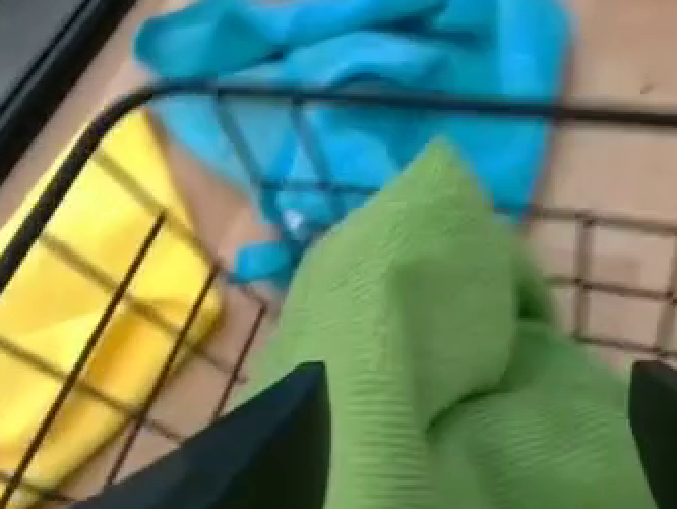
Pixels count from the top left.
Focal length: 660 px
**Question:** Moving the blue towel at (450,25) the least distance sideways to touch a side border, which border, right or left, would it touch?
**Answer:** Right.

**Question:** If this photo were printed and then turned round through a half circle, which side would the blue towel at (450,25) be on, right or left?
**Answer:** Left.

